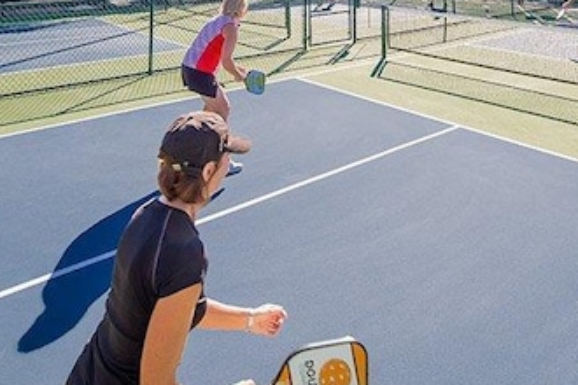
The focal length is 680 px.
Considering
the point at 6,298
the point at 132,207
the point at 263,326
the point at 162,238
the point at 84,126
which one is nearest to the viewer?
the point at 162,238

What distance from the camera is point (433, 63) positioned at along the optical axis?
51.5 feet

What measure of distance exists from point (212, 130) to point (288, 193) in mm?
5767

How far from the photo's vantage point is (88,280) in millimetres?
6302

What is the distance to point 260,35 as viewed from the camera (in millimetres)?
20376

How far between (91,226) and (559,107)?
27.3ft

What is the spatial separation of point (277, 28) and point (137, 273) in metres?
20.2

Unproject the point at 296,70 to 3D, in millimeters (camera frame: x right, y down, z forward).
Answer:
(197, -2714, 15118)

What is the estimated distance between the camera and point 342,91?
13160mm

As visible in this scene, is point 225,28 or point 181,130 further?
point 225,28

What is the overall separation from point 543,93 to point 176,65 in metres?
8.38

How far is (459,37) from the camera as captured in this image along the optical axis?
19173mm

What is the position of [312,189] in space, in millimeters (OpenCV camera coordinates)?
(301, -34, 8290)

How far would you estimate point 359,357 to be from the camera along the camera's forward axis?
8.23ft

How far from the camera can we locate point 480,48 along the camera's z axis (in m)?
17.5

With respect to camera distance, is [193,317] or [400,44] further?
[400,44]

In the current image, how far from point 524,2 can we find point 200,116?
90.7ft

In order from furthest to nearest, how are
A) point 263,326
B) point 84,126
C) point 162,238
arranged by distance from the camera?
point 84,126
point 263,326
point 162,238

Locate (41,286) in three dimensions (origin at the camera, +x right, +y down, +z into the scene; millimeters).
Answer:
(-2166, 824, 6216)

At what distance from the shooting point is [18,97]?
13277 mm

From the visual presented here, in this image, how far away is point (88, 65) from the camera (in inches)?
641

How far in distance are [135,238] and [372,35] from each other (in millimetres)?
18132

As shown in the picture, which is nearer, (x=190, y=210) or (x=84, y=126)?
(x=190, y=210)
